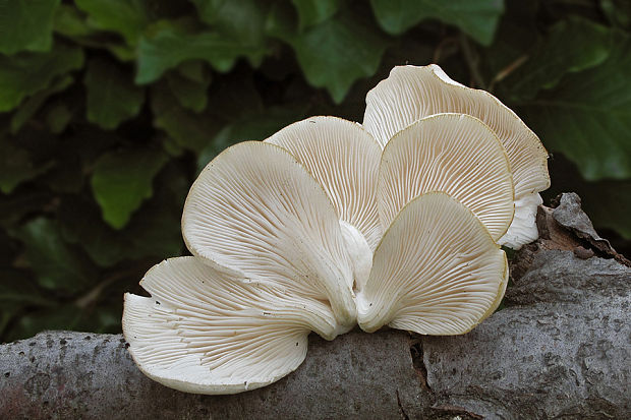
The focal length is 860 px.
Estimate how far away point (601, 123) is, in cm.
48.0
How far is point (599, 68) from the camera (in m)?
0.488
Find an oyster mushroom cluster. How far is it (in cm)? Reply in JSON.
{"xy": [340, 236], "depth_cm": 29.6}
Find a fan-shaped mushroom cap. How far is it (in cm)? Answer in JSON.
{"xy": [217, 328], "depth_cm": 29.5}
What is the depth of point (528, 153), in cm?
30.3
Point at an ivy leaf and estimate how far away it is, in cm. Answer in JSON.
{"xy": [188, 50], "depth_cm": 46.4}
